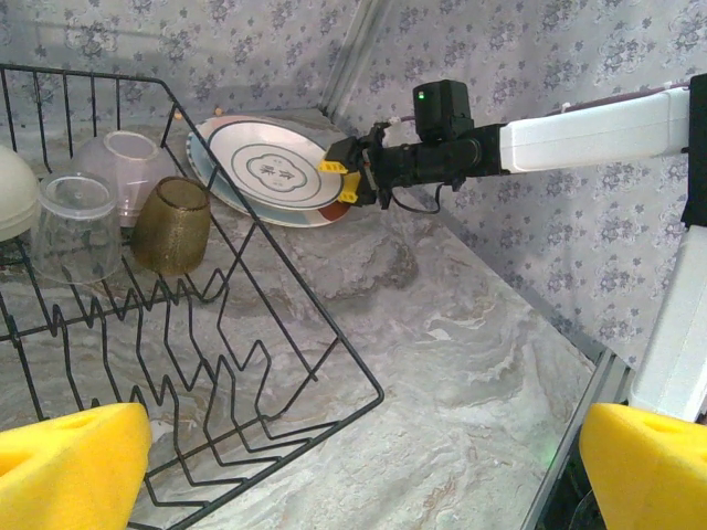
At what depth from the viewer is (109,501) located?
0.08 meters

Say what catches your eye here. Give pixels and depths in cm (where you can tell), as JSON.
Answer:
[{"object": "green-striped plate", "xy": [271, 166], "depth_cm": 64.7}, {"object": "amber cup", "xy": [171, 224], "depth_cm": 40.2}, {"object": "black wire dish rack", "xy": [277, 332]}, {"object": "clear cup", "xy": [76, 226]}, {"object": "lavender bowl", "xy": [123, 160], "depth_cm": 43.0}]

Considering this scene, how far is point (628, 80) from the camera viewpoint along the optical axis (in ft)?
2.05

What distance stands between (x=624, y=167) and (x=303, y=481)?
2.088ft

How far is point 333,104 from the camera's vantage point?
37.31 inches

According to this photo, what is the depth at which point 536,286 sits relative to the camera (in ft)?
2.63

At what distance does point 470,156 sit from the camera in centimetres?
50.8

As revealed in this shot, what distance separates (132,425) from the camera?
8.7 centimetres

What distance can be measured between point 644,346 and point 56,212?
829mm

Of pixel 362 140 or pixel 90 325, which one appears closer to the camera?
pixel 90 325

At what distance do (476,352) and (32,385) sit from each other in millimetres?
494

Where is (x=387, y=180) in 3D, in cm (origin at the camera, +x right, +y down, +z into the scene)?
(3.9, -11.8, 60.1)

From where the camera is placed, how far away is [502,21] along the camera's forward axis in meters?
0.71

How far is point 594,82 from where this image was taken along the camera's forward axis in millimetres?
652

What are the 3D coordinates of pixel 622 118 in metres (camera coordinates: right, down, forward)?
(0.243, -0.136, 0.396)

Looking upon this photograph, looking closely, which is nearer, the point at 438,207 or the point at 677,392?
the point at 677,392

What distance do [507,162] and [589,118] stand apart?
0.09 m

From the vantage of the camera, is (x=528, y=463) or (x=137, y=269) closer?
(x=137, y=269)
